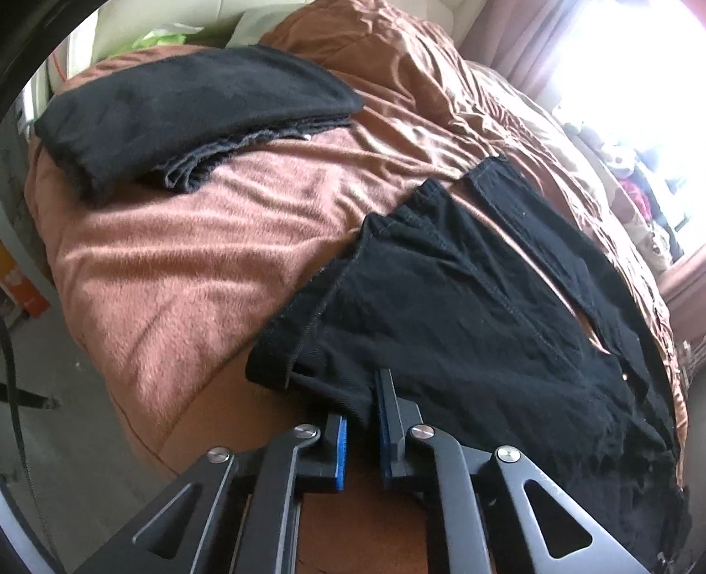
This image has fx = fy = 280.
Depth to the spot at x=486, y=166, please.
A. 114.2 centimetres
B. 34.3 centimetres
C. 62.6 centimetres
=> B
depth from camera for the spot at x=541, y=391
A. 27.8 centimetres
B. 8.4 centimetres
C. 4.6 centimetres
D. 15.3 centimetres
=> D
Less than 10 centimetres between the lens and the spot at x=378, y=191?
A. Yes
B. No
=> B
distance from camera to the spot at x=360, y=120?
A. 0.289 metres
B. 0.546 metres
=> A
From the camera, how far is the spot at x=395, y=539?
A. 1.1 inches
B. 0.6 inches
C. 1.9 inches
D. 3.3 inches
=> D
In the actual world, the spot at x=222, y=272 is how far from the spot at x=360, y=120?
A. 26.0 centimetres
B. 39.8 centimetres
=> A
